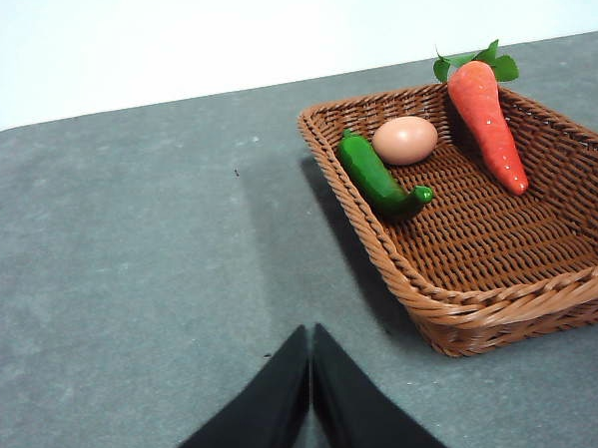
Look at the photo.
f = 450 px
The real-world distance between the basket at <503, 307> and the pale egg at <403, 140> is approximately 23.7 centimetres.
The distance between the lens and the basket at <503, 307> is 19.7 centimetres.
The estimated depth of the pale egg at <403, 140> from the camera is 40.5 centimetres.
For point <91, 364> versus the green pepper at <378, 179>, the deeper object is the green pepper at <378, 179>.
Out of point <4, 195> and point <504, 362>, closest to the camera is point <504, 362>.
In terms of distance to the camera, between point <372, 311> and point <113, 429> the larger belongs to point <372, 311>.
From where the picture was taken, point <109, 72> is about 68.0 centimetres away.
